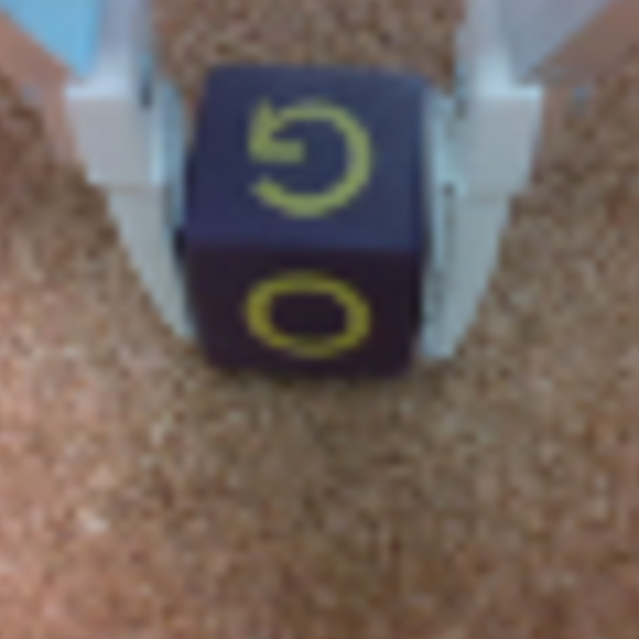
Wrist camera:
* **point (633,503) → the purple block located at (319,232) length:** 7cm
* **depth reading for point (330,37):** 23cm
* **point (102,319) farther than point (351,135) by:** 3cm
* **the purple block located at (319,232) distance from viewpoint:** 17cm
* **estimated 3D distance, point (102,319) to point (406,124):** 7cm
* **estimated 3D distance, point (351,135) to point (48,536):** 8cm
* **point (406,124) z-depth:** 18cm
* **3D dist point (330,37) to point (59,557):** 12cm
